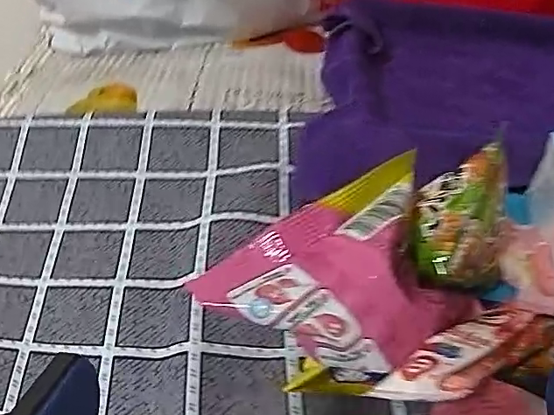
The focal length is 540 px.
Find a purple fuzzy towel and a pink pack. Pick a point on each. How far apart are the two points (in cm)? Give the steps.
Purple fuzzy towel: at (428, 77), depth ≈ 40.2 cm
Pink pack: at (331, 274), depth ≈ 18.8 cm
Gap across the image ≈ 14.6 cm
Depth gap = 40.2 - 18.8 = 21.4 cm
Straight-line distance = sqrt(gap across the image^2 + depth gap^2) = sqrt(14.6^2 + 21.4^2) = 25.9 cm
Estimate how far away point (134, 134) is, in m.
0.319
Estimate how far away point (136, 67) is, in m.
0.405
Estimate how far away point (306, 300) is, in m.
0.182
